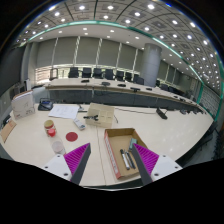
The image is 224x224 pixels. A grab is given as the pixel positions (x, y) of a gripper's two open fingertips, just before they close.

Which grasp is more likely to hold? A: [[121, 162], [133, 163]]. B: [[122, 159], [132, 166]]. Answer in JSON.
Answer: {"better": "A", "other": "too_narrow"}

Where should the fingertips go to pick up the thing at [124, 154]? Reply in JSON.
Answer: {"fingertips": [[120, 162], [133, 159]]}

